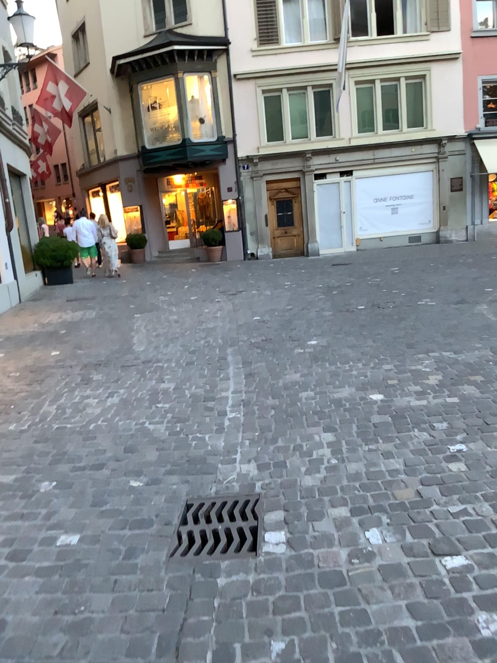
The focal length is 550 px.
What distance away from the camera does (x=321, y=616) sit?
182 cm

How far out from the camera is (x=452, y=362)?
428 centimetres

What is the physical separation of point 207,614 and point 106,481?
1.21m

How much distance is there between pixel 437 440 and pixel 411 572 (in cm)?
116

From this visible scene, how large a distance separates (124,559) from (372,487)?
1172 millimetres

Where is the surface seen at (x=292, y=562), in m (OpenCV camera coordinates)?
(0.17, 0.91, 2.13)

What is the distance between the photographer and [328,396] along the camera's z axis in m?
3.94

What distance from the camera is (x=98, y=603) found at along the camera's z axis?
198cm

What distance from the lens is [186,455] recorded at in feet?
10.5

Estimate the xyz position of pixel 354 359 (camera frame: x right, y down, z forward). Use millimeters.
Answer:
(913, 304, 4703)

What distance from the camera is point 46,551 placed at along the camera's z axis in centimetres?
231

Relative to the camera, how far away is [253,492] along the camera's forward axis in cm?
275

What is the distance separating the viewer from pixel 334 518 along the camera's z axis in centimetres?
240

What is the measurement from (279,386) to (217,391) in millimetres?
485

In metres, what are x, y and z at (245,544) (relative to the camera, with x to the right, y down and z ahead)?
(-0.01, 0.92, 2.31)

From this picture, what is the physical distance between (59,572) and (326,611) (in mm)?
1053

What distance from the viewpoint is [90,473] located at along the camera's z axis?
302cm
